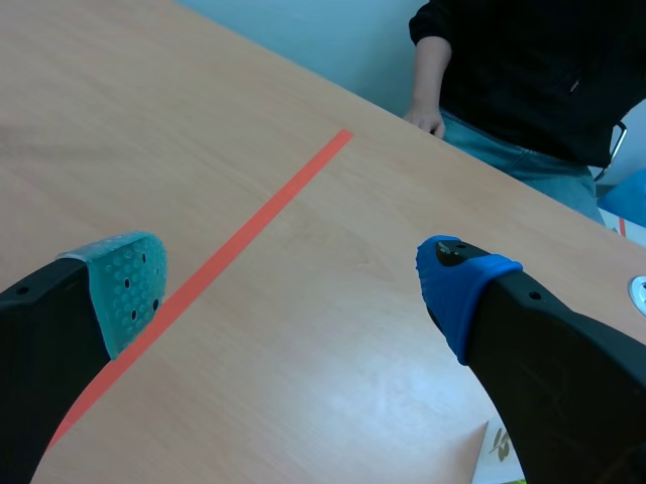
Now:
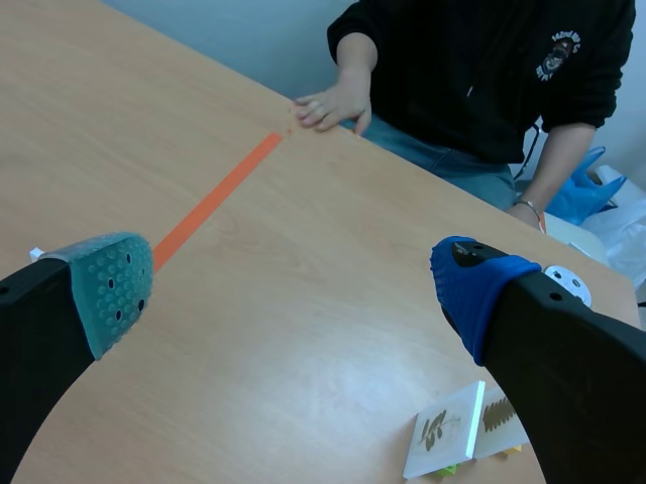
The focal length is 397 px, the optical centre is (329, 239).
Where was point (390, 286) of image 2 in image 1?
hidden
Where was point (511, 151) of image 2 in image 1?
[595, 153]
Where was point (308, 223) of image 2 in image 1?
[377, 220]
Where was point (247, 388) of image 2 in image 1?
[315, 379]
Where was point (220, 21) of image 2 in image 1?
[293, 25]
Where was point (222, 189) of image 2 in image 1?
[294, 184]
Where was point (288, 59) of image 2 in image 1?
[357, 60]
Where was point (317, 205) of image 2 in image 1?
[387, 202]
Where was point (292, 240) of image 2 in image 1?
[361, 236]
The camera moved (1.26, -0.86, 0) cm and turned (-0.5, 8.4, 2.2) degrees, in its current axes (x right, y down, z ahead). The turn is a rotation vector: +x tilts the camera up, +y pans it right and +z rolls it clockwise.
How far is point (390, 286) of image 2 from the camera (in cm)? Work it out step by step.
Same point in image 1: hidden, so can't triangulate
Estimated depth ≈ 46.4 cm
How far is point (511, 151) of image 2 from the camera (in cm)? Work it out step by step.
Same point in image 1: (595, 153)
Lens distortion: small
Without the rotation = (595, 153) rotated by (0.5, -8.4, -2.2) degrees = (515, 148)
Shift in x = 515 - 511 = 4 px, too small to triangulate
Estimated depth ≈ 88.6 cm
